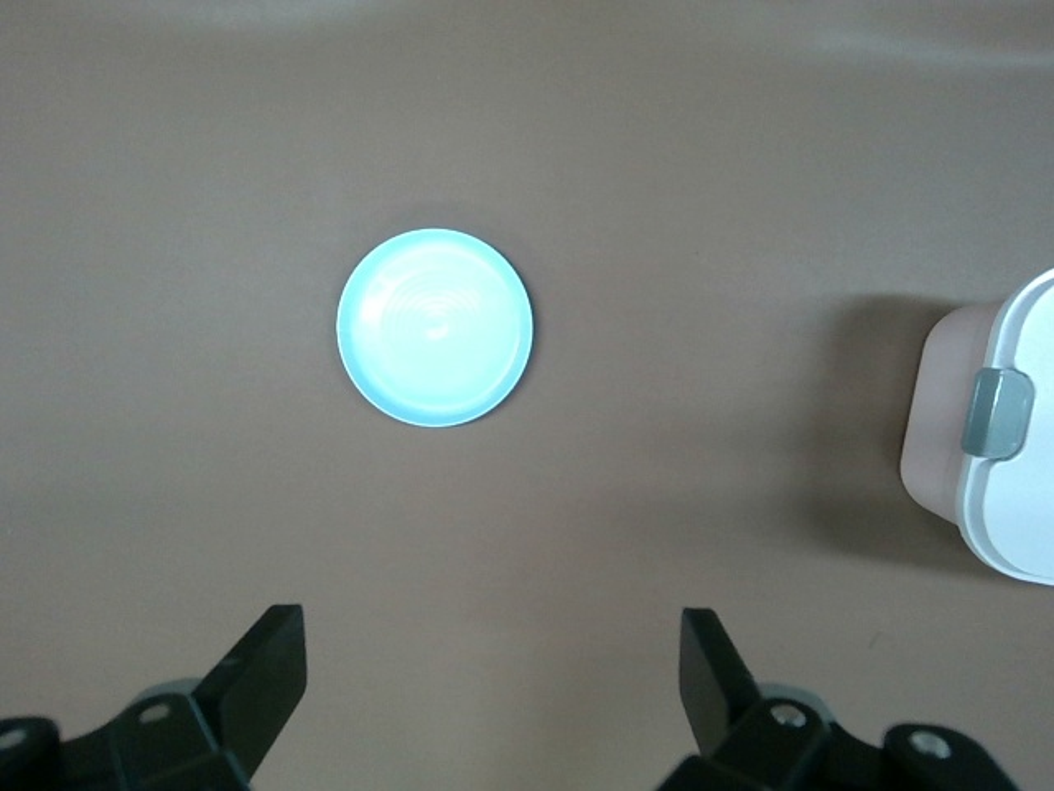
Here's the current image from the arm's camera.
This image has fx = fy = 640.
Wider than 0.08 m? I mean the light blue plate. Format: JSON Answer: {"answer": true}
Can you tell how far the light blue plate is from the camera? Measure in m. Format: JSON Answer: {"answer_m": 0.612}
